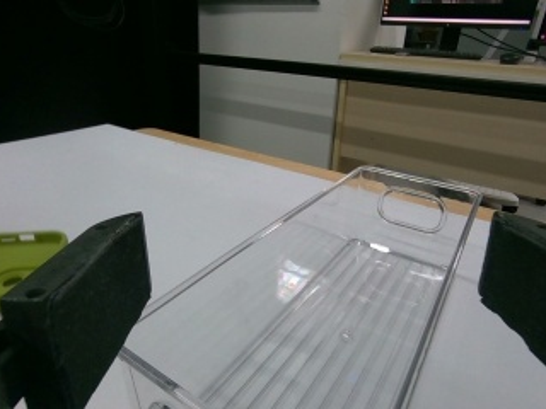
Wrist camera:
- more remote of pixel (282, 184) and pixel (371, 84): Pixel (371, 84)
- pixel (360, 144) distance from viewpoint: 1.55m
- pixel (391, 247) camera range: 0.33m
